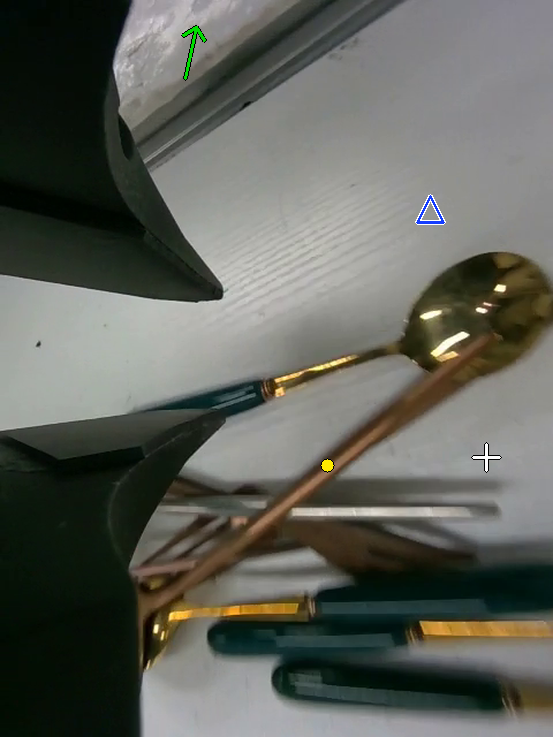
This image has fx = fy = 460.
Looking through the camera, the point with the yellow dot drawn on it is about 161 mm away.
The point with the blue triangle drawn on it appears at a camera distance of 158 mm.
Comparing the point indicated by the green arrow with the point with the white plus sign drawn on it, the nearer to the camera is the point with the white plus sign drawn on it.
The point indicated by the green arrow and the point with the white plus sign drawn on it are 209 mm apart.
